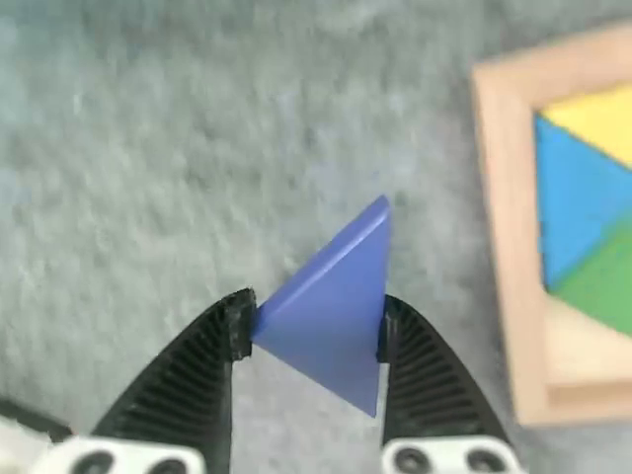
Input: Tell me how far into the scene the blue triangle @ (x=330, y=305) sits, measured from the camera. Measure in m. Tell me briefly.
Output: The blue triangle @ (x=330, y=305) lies at roughly 0.116 m from the camera.
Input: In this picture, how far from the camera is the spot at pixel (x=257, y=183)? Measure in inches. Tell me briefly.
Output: The spot at pixel (x=257, y=183) is at a depth of 4.9 in.
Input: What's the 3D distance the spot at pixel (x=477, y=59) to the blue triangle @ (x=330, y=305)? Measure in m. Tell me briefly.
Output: distance from the spot at pixel (x=477, y=59) to the blue triangle @ (x=330, y=305) is roughly 0.068 m
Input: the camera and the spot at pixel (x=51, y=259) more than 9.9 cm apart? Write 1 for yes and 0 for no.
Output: 1
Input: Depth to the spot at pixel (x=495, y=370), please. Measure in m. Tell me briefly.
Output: Seen from the camera, the spot at pixel (x=495, y=370) lies at a depth of 0.152 m.
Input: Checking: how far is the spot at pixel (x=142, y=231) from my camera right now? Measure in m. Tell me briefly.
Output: The spot at pixel (x=142, y=231) is at a depth of 0.137 m.
